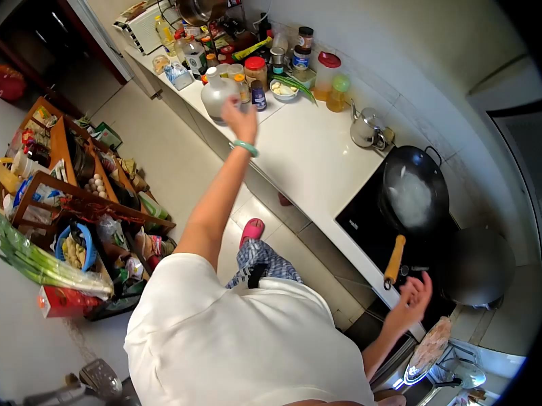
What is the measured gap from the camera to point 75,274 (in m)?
0.451

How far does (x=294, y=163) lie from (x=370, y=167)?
0.318 m

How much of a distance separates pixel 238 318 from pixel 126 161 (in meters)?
1.596

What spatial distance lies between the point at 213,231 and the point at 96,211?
0.644 meters

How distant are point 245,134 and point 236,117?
4.8cm

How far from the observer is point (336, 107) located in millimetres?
816

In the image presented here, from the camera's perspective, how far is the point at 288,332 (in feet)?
0.718

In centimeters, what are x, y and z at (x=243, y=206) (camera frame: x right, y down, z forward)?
(-19.8, 2.3, 152.7)

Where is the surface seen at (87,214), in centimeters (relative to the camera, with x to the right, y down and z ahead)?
(-72.9, 4.8, 59.2)

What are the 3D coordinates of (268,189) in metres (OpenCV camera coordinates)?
(-0.019, -0.097, 1.474)

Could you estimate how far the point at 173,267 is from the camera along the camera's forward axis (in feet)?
0.728

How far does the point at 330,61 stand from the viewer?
2.090 ft

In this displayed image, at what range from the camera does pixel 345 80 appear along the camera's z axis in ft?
2.234

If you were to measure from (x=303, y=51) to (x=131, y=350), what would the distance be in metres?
1.009

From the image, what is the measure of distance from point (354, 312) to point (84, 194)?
180.3 centimetres

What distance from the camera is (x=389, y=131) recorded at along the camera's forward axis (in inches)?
29.25

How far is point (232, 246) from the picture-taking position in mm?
1423

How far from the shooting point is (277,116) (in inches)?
32.04
